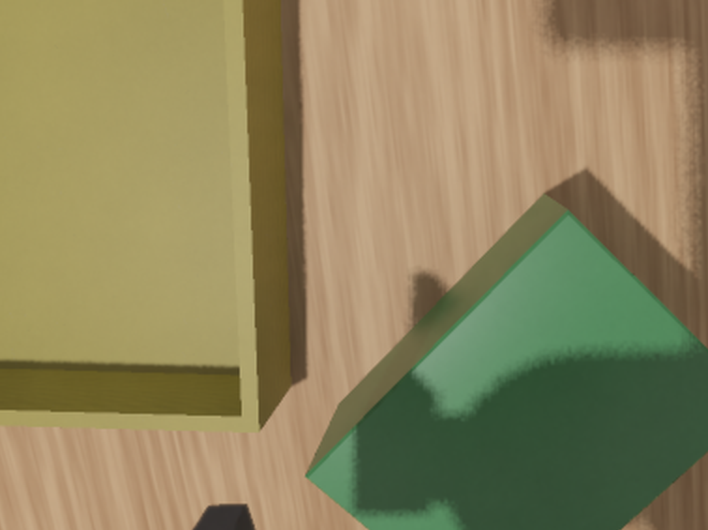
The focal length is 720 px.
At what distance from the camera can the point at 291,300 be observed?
9.26 inches

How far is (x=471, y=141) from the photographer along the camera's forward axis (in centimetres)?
21.9

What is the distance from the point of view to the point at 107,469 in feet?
0.835

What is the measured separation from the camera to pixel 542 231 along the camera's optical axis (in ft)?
0.563

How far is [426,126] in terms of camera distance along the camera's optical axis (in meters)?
0.220

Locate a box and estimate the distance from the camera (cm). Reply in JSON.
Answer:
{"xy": [525, 420], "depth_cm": 17.5}

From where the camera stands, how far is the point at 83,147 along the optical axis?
23.3 centimetres

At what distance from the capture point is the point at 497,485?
179mm

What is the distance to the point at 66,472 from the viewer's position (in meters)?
0.257

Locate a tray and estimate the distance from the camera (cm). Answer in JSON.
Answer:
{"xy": [42, 115], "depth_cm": 23.3}

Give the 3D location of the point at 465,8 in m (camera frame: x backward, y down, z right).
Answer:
(-0.213, -0.074, 0.033)

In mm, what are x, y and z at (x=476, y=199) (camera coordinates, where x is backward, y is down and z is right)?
(-221, -20, 38)
